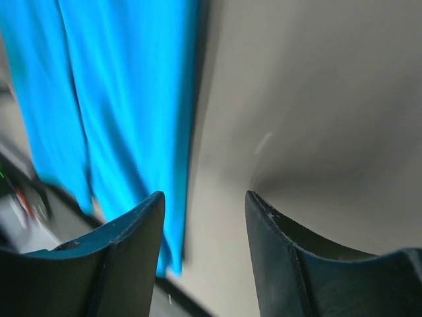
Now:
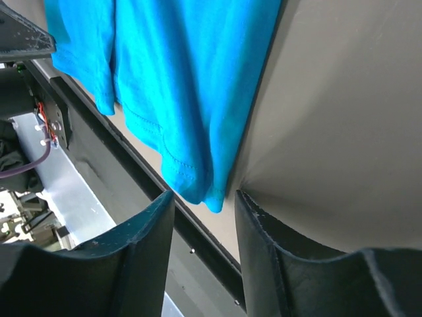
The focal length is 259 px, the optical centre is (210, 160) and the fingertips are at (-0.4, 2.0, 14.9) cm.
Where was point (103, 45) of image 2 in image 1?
[80, 165]
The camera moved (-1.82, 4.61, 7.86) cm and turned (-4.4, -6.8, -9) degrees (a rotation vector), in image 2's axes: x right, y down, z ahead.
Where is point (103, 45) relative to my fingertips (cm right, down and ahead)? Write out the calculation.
Match in image 1: (80, 165)
Lens distortion: small
With the camera's turn undone = (80, 165) rotated by (4.4, 6.8, 9) degrees = (118, 128)
Shift in y = 128 - 45 = 83 px
Pixels from centre = 128 - 160 = -32 px
Depth = (focal length * move down - pixels from centre * move ahead) / shift = (259 * 4.61 - (-32) * 7.86) / 83 = (1193.99 - (-251.52)) / 83 = 1445.51 / 83 = 17.4 cm
Right of the camera = (x - centre x) * depth / focal length = (103 - 210) * 17.4 / 259 = -7.2 cm
Down from the camera = (y - centre y) * depth / focal length = (45 - 160) * 17.4 / 259 = -7.7 cm
From the fingertips = (right, down, depth) - fingertips = (-7.2, -7.7, 17.4) - (-0.4, 2.0, 14.9) = (-6.8, -9.7, 2.5) cm
Between the fingers? no
